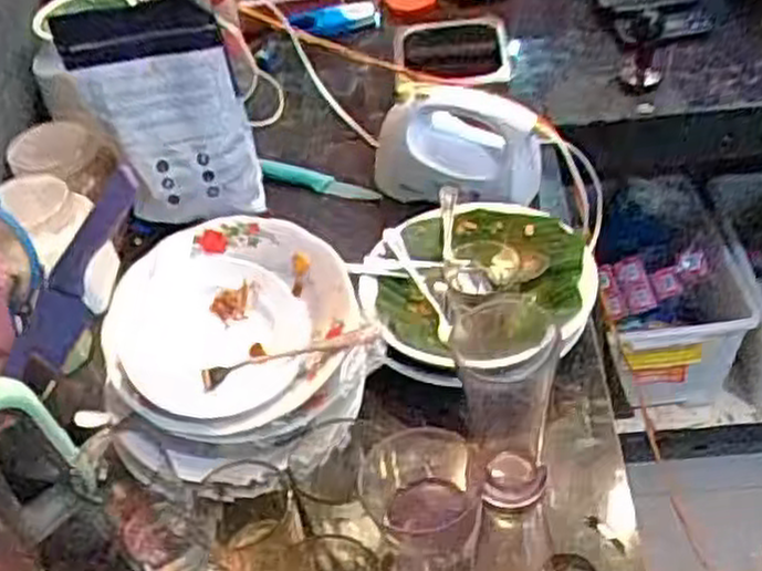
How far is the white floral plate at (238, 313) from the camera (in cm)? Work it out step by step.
Opposite edges: (101, 324), (362, 324)
Actual span ≈ 22.0 cm
Apparent span = 362 - 101 = 261 px
Focal length ≈ 870 px
Depth = focal length × actual span / apparent span = 870 × 22.0 / 261 = 73.3 cm
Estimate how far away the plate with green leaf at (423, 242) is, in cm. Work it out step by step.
Opposite edges: (356, 285), (598, 285)
Actual span ≈ 23.5 cm
Apparent span = 598 - 356 = 242 px
Depth = focal length × actual span / apparent span = 870 × 23.5 / 242 = 84.5 cm
